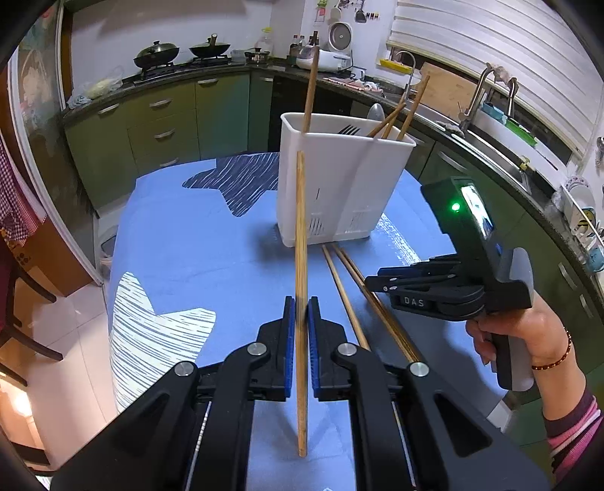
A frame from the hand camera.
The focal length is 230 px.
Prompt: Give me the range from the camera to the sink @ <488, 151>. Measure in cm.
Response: 69cm

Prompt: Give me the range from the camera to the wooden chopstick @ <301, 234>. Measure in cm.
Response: 15cm

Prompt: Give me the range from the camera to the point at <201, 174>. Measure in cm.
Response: 39cm

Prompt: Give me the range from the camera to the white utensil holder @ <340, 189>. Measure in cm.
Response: 24cm

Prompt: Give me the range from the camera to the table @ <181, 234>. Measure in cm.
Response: 30cm

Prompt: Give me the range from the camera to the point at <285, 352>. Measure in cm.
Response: 8cm

